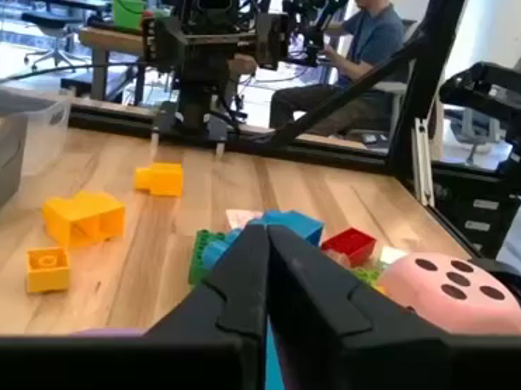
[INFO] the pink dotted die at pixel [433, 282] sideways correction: 135 mm right.
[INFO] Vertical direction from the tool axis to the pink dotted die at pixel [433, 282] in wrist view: Down.
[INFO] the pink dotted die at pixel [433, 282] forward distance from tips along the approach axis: 181 mm.
